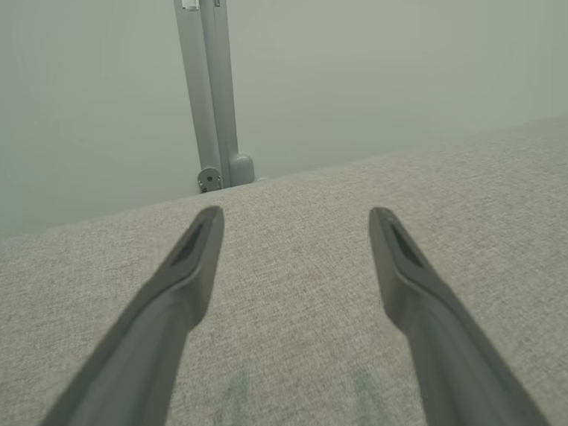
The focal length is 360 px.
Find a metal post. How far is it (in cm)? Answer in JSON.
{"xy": [207, 69], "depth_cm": 51.9}
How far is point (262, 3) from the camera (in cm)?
50.8
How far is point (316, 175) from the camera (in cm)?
30.2
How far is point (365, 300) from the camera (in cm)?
17.2
